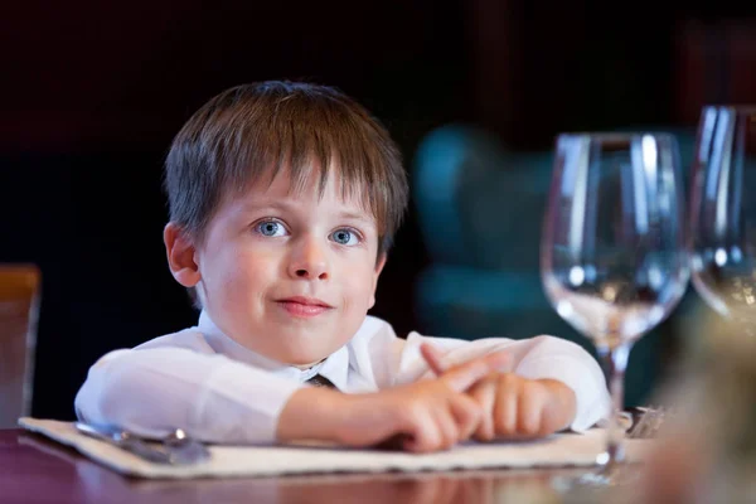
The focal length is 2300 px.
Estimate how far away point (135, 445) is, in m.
1.422
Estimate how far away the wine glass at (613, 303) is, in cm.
133.1
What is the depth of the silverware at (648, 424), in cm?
157.0
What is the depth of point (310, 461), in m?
1.405
